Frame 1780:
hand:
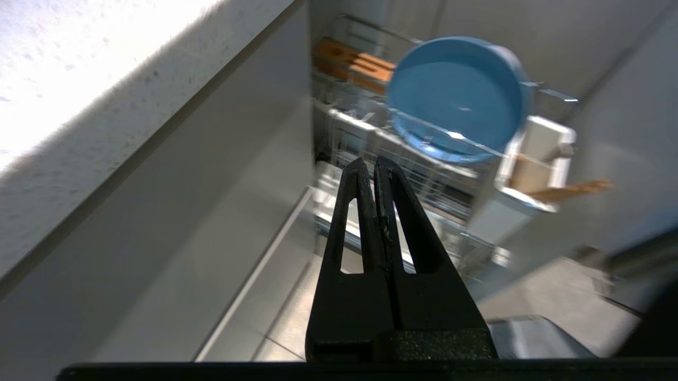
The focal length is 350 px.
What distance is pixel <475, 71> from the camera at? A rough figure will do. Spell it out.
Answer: forty-nine centimetres
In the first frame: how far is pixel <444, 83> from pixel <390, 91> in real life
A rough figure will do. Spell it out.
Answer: eight centimetres
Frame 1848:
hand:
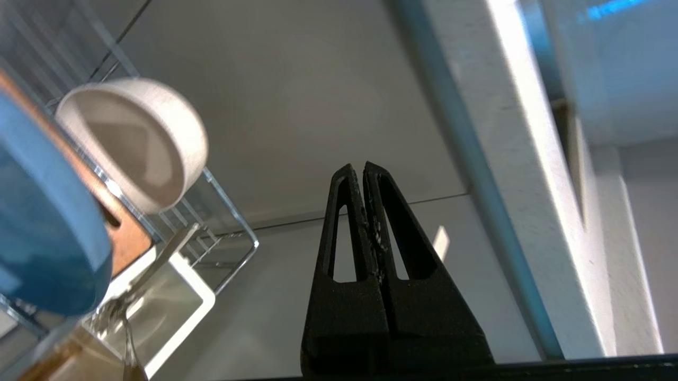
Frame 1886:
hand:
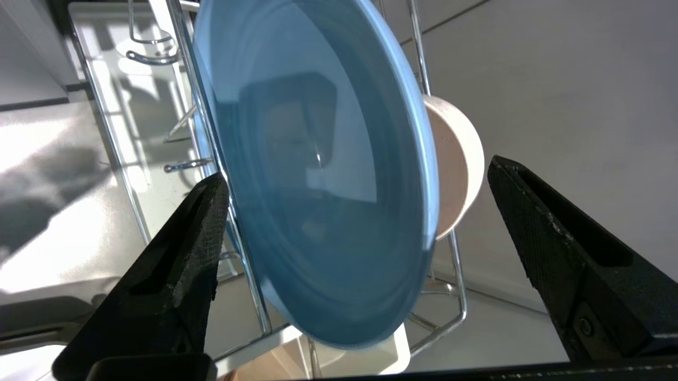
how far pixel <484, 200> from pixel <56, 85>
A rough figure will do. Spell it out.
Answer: fifty-nine centimetres
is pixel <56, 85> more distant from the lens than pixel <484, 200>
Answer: yep
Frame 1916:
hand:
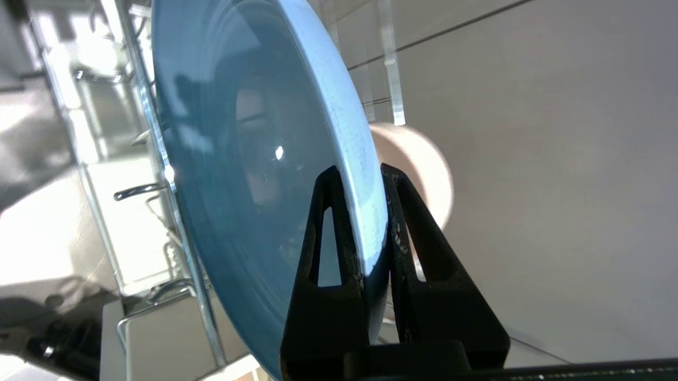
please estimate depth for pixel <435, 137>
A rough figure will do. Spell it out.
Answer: thirty-five centimetres
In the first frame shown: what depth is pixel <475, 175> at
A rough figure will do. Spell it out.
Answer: fifty-three centimetres
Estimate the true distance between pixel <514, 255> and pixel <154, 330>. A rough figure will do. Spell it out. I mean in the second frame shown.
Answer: thirty-five centimetres
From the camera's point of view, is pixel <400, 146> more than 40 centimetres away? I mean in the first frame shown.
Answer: yep
